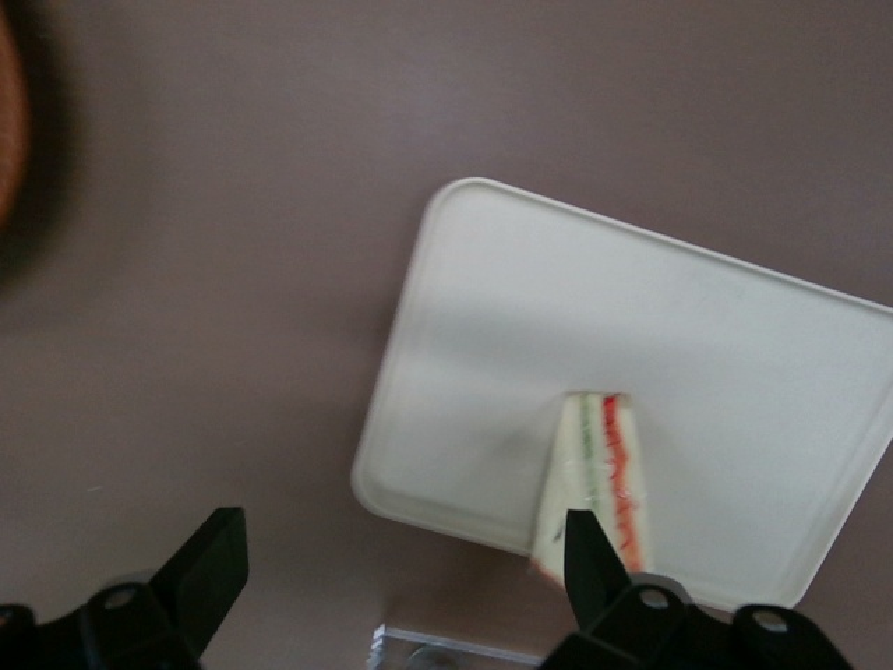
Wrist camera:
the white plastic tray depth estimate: 40.4 centimeters
